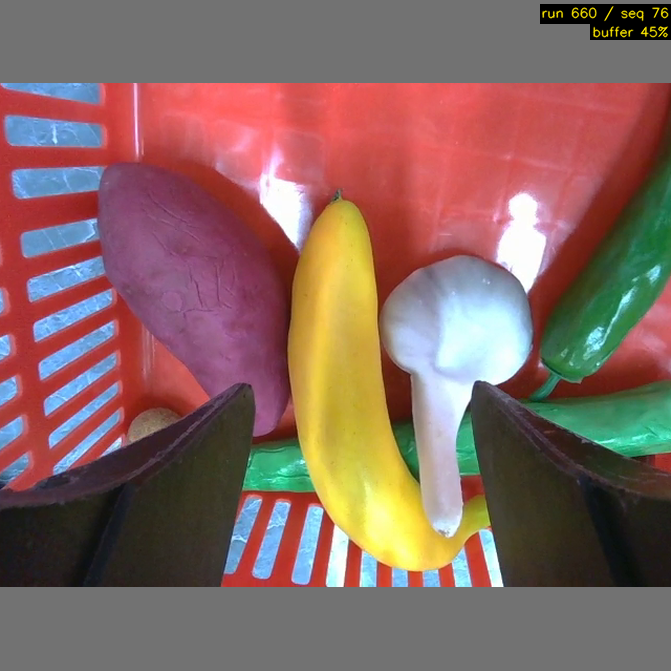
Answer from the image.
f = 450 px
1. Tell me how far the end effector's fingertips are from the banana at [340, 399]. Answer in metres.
0.014 meters.
